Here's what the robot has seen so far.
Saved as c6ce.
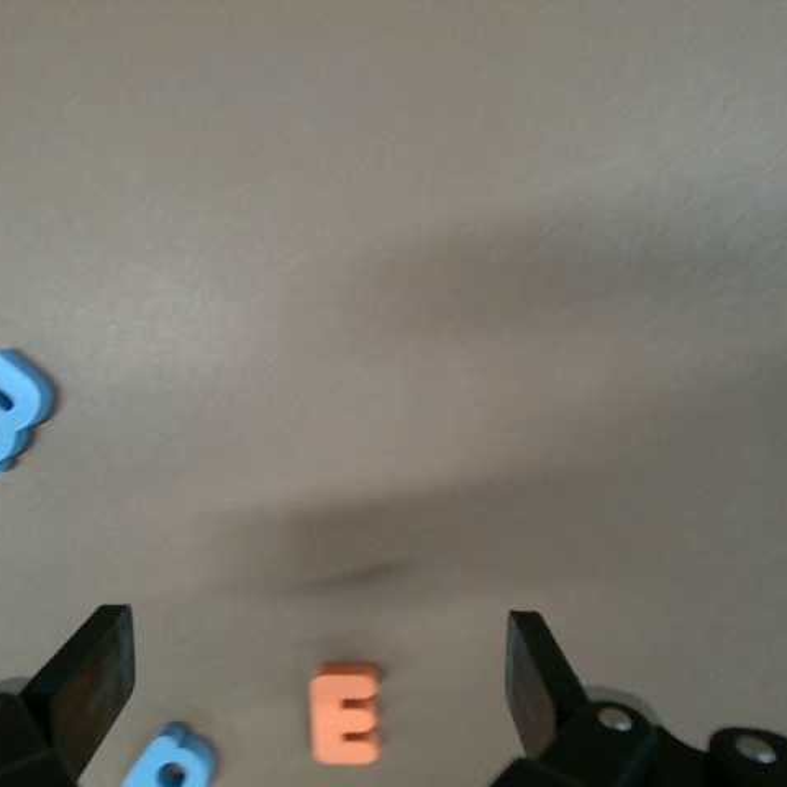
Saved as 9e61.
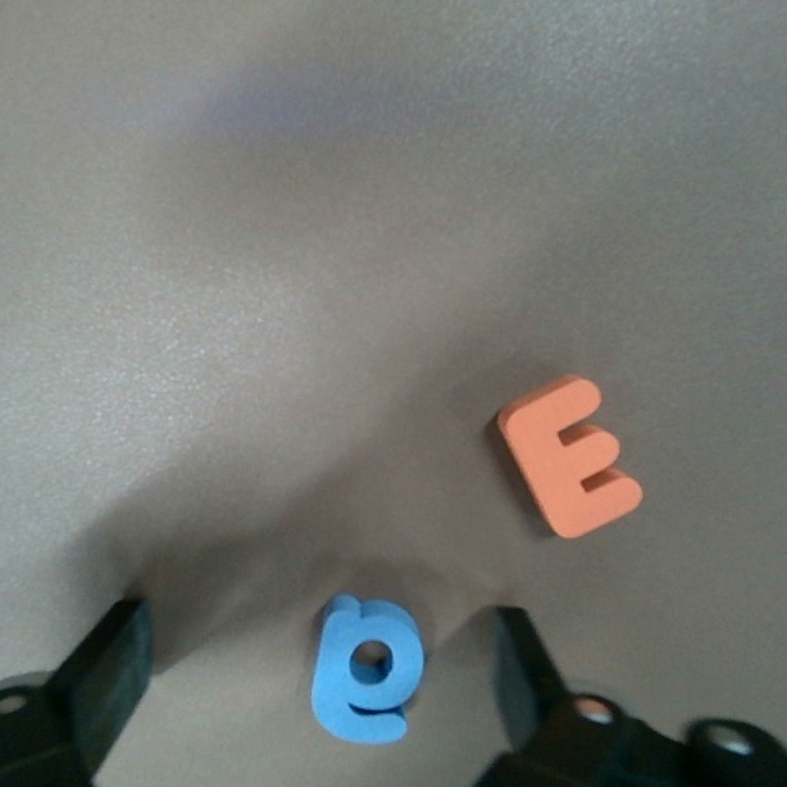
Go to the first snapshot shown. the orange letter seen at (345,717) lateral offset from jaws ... 0.005 meters to the right
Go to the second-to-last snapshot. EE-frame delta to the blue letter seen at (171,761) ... 0.055 meters to the left, 0.067 meters down, 0.048 meters forward
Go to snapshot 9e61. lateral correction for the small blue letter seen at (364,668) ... right
